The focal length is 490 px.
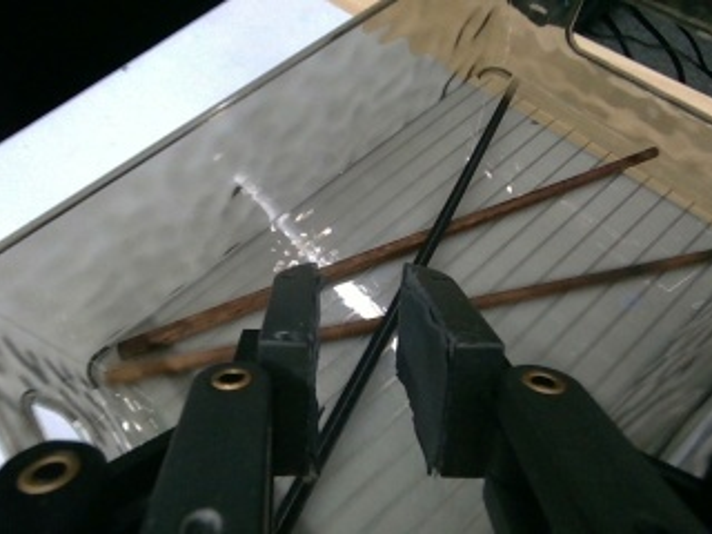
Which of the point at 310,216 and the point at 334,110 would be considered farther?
the point at 310,216

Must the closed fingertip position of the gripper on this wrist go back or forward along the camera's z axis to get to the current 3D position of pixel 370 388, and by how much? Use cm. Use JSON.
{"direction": "forward", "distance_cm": 7.4}

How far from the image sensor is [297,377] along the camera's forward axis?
73 millimetres

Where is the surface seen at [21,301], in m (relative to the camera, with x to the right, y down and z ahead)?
(-0.109, 0.011, 0.148)

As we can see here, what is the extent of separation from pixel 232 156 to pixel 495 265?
117 mm

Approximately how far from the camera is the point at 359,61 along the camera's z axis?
0.192m

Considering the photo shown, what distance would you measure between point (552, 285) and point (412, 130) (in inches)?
4.01

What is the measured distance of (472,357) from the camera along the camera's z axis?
7.2 centimetres

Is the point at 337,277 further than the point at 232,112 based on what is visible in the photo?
Yes

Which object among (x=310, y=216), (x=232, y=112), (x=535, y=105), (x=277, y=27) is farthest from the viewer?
(x=277, y=27)

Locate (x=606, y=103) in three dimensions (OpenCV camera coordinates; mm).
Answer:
(116, -76, 236)

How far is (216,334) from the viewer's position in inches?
7.68

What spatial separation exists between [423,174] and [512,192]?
0.041 metres

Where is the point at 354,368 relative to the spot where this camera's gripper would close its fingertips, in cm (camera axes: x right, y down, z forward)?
(0.1, 3.3, 7.8)

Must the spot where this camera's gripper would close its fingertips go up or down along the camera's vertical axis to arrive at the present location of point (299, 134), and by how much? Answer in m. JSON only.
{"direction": "up", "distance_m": 0.060}

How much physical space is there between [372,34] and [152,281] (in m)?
0.131

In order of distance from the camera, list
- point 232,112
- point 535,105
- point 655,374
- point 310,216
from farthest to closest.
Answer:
1. point 535,105
2. point 310,216
3. point 655,374
4. point 232,112

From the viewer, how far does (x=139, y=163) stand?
0.149 meters

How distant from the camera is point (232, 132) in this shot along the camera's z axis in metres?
0.169

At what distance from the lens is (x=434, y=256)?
21.3 cm

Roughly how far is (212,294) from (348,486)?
0.313 feet

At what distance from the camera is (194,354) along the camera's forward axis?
18.9 cm

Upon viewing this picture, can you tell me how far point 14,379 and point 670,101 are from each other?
0.872ft

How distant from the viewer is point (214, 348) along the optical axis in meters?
0.192

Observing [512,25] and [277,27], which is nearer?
[512,25]

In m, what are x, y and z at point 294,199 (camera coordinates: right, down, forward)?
(-0.029, -0.032, 0.224)

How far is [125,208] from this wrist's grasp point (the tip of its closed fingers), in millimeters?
92
